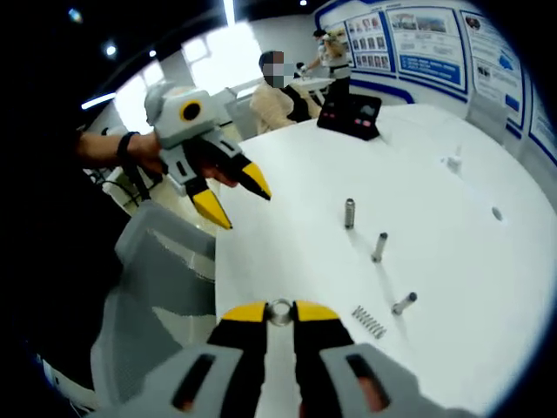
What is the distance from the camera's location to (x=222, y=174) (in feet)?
0.758

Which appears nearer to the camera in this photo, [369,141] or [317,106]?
[369,141]

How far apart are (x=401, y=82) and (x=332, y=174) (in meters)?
2.724

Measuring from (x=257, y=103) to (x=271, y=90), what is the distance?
119mm

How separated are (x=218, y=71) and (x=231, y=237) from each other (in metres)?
4.363

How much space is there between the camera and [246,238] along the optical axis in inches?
13.00

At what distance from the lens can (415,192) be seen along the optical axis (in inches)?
11.50

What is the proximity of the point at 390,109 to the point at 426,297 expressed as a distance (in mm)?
811

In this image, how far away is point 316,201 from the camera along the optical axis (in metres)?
0.348

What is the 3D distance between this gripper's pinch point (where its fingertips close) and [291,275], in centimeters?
13.5

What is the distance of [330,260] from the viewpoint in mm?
257

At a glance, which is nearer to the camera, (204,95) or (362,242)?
(204,95)

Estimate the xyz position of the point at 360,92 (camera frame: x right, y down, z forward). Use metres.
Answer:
(1.539, -2.385, 2.717)

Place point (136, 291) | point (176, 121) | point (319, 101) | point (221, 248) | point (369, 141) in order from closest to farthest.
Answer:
1. point (176, 121)
2. point (136, 291)
3. point (221, 248)
4. point (369, 141)
5. point (319, 101)

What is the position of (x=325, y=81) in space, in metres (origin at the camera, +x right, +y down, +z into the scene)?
(0.473, -1.457, 1.554)

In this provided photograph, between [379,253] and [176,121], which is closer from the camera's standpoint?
[176,121]

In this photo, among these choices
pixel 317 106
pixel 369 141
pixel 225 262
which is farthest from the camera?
pixel 317 106

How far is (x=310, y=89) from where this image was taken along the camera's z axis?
1599 mm

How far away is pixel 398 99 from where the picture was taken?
6.357ft

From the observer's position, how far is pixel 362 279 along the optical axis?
222 millimetres

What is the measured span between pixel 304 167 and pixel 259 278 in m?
0.288

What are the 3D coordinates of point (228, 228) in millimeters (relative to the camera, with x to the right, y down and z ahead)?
(-51, 13, 172)

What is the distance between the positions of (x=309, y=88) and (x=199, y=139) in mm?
1919

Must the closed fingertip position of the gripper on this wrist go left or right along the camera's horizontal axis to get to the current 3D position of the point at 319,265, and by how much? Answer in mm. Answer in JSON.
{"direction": "right", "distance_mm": 52}

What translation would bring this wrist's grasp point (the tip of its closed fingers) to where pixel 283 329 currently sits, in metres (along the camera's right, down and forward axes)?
(-0.002, 0.086, 0.079)

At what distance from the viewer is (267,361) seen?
0.176 m

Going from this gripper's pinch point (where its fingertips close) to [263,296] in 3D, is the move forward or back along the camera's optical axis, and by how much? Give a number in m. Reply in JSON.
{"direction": "forward", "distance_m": 0.119}
